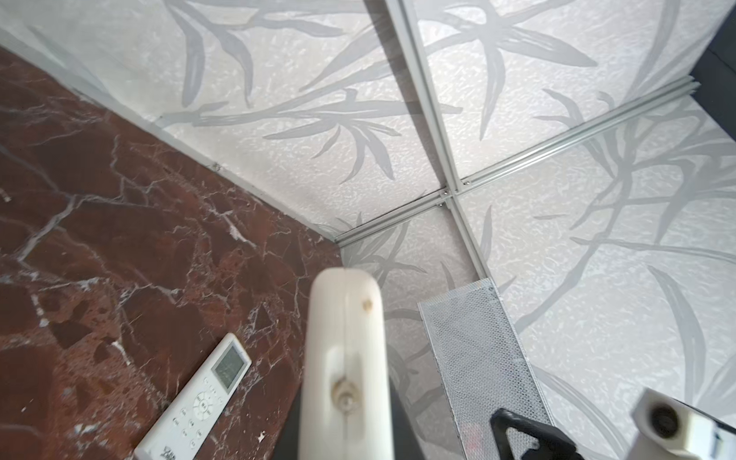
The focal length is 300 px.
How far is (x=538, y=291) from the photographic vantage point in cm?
75.6

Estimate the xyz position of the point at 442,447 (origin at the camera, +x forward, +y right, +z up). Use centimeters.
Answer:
(73.6, 17.4, -47.9)

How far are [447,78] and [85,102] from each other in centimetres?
54.8

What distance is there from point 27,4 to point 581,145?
105.1 centimetres

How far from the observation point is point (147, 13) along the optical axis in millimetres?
335

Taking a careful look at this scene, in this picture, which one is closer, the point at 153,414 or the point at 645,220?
the point at 153,414

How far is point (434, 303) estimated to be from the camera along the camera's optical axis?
733 millimetres

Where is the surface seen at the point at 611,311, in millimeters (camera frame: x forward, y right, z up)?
(694, 528, -166)

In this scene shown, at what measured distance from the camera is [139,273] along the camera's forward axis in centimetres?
33.8

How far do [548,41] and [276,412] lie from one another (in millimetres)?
744

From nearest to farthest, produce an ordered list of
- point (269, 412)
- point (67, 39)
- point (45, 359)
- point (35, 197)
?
point (45, 359)
point (35, 197)
point (67, 39)
point (269, 412)

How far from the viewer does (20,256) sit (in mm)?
246

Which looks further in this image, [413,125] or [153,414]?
[413,125]

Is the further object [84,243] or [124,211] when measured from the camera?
[124,211]

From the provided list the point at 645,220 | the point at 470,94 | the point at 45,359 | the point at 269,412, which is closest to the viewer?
the point at 45,359

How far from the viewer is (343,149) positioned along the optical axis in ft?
2.10

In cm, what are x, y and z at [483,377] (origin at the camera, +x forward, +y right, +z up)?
(70.9, 25.8, -31.0)

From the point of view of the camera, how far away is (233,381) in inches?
15.28

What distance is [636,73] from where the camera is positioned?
26.83 inches

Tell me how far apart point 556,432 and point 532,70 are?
1.903 ft

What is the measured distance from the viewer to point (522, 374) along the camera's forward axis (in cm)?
68.7

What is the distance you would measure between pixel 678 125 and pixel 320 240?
89.6 centimetres

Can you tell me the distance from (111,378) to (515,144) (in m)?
0.88
